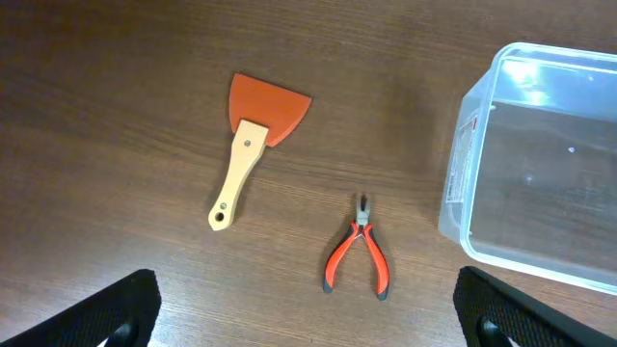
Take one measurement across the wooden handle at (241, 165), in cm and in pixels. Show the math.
Real size ~ 12.5 cm
Edges: (220, 229), (255, 124)
Size in pixels = sqrt((255 - 220)**2 + (229 - 124)**2) = 111 px
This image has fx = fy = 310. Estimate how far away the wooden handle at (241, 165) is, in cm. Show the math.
Distance from the camera = focal length * real size / size in pixels = 310 * 12.5 / 111 = 34.9 cm
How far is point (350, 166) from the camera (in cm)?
36.1
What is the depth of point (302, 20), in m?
0.383
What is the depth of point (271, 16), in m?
0.387
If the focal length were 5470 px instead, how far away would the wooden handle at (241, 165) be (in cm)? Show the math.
Distance from the camera = focal length * real size / size in pixels = 5470 * 12.5 / 111 = 616.0 cm
